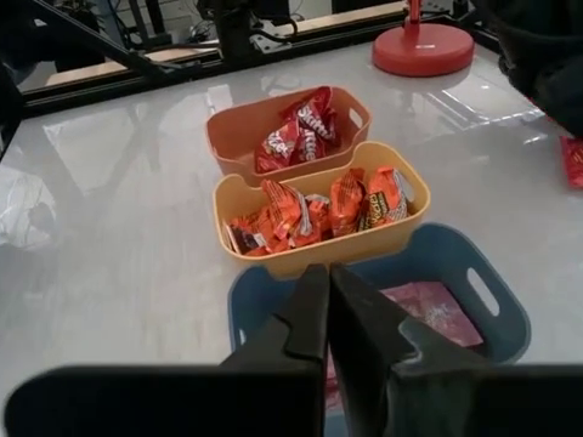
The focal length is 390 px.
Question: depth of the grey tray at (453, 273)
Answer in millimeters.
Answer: 261 millimeters

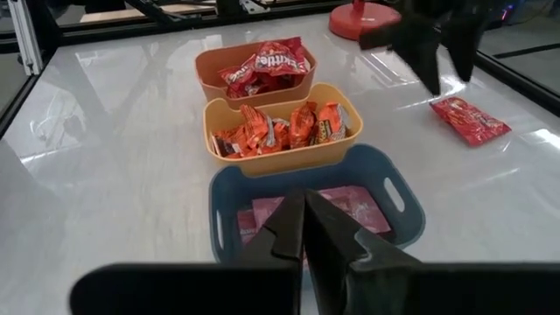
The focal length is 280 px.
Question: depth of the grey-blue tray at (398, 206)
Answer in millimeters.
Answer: 246 millimeters

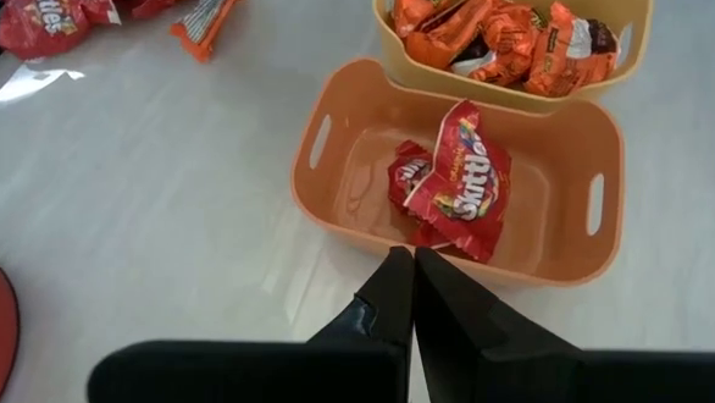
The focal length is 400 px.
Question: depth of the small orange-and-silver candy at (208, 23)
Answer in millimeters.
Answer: 306 millimeters

